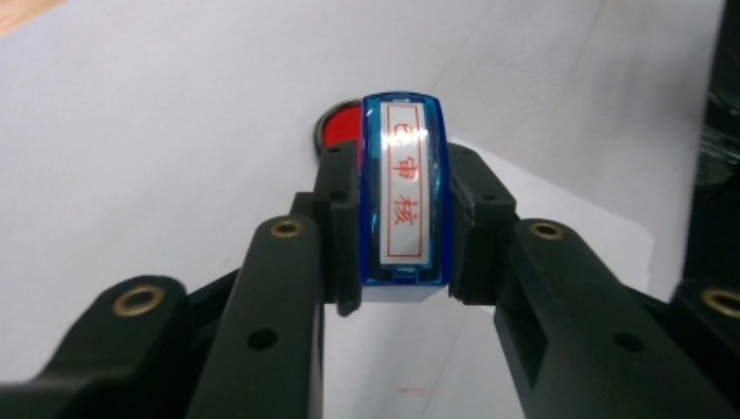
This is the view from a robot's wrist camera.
What's the camera's distance to the stamp near column 405, row 201?
=> Approx. 10.0cm.
How far off is the spot at column 555, row 336 from whoever took this picture?
=> Approx. 6.1cm.
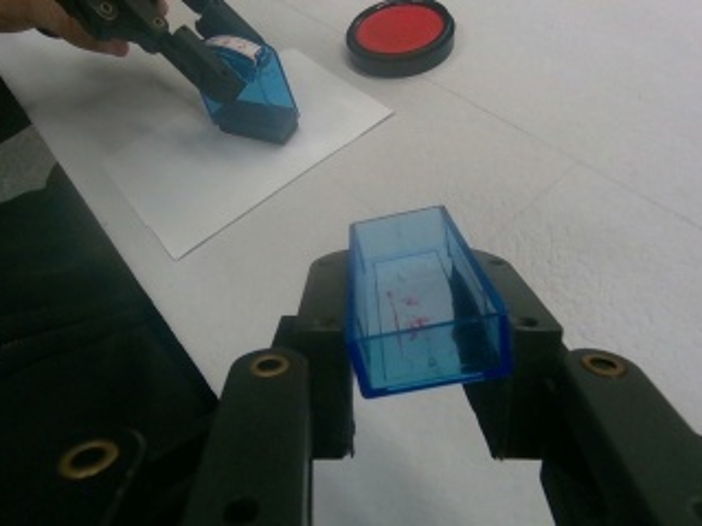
What's the camera's distance to the spot at column 152, row 318?
=> Approx. 23.3cm.
How far off is the spot at column 198, row 378 from whoever took this picture?
=> Approx. 21.1cm.
